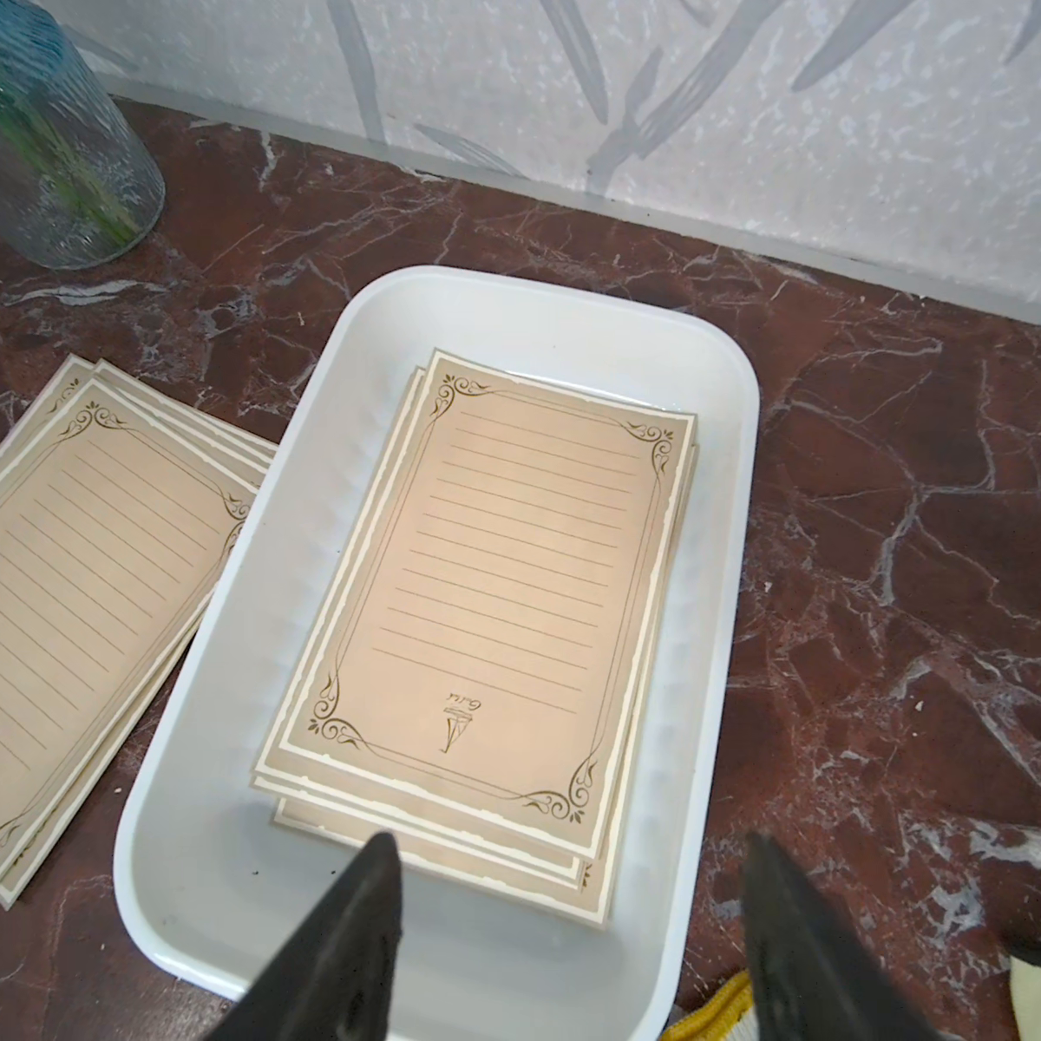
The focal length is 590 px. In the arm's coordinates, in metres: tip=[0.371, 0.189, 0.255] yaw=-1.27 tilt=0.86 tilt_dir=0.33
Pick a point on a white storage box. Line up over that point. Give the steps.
White storage box: pixel (501, 970)
Spot straight below the gripper: (586, 809)
Gap right in the image ~ -0.041 m
Gap up in the image ~ -0.066 m
Image right, in the arm's axes = (cos(yaw), sin(yaw)) = (cos(-1.27), sin(-1.27)) = (0.296, -0.955)
Image up, in the arm's axes = (-sin(yaw), cos(yaw)) = (0.955, 0.296)
Move = gap right * image right + gap up * image up = -0.041 * (0.296, -0.955) + (-0.066) * (0.955, 0.296) = (-0.075, 0.020) m
Goal = tip + move = (0.371, 0.189) + (-0.075, 0.020) = (0.296, 0.209) m
Length of the move = sqrt((-0.075)**2 + 0.020**2) = 0.078 m
Lined up to begin with (within 0.02 m)? 0.078 >= 0.02, so no
